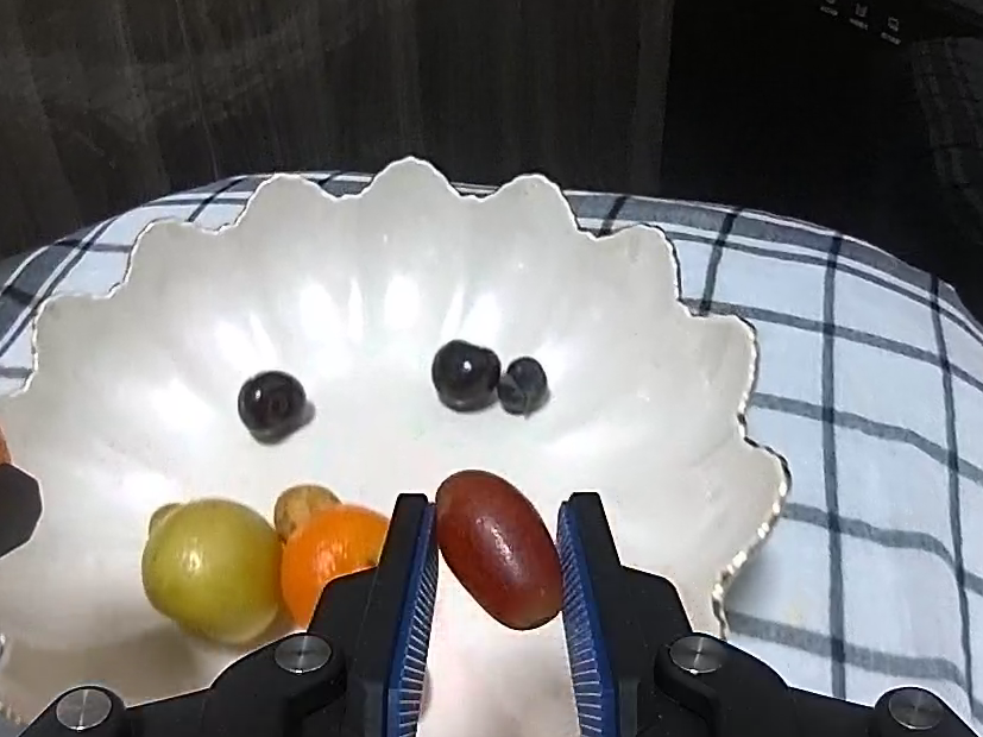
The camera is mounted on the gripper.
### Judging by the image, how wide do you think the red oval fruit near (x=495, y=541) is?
1.7 centimetres.

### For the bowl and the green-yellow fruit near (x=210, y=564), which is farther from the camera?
The bowl.

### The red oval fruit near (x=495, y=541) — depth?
11.4 centimetres.

